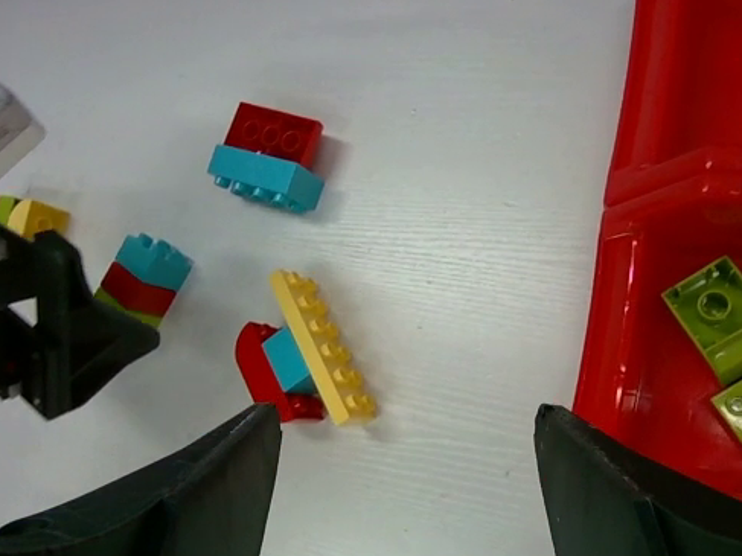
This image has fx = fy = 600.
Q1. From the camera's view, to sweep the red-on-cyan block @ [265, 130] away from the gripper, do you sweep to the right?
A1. no

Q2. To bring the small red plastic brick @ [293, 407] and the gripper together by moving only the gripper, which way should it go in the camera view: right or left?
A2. left

